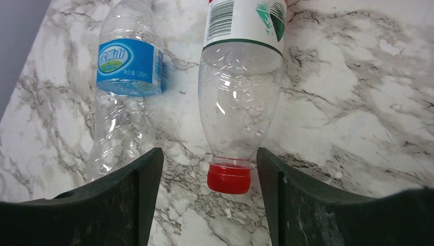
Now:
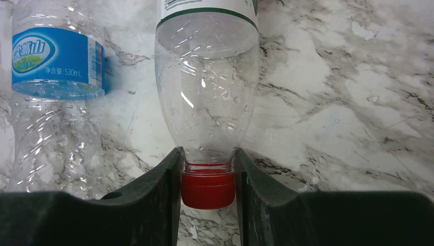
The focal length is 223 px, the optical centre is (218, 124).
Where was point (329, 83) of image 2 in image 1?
[356, 92]
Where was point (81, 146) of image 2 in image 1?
[139, 136]
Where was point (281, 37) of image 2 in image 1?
[315, 51]
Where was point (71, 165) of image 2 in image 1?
[130, 151]
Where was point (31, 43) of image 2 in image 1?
[114, 50]
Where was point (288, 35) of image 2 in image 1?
[321, 49]
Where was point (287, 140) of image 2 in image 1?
[315, 139]
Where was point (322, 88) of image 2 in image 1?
[349, 96]
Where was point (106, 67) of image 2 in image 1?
[163, 71]
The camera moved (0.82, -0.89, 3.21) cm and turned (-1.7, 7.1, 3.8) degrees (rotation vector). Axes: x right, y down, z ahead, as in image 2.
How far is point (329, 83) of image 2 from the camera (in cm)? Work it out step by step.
In image 1: (356, 92)
Lens distortion: small
With the camera's turn undone = (356, 92) rotated by (1.7, -7.1, -3.8) degrees = (319, 80)
Shift in x = 319 - 329 = -10 px
Pixels from centre = 319 - 218 = 101 px
Depth = (focal length * move right - pixels from centre * move ahead) / shift = (223 * 0.82 - 101 * 3.21) / (-10) = (182.86 - 324.21) / (-10) = -141.35 / (-10) = 14.1 cm
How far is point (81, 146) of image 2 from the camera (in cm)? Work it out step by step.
In image 1: (139, 136)
Lens distortion: small
With the camera's turn undone = (139, 136) rotated by (1.7, -7.1, -3.8) degrees = (107, 136)
Shift in x = 107 - 81 = 26 px
Pixels from centre = 107 - 218 = -111 px
Depth = (focal length * move right - pixels from centre * move ahead) / shift = (223 * 0.82 - (-111) * 3.21) / 26 = (182.86 - (-356.31)) / 26 = 539.17 / 26 = 20.7 cm
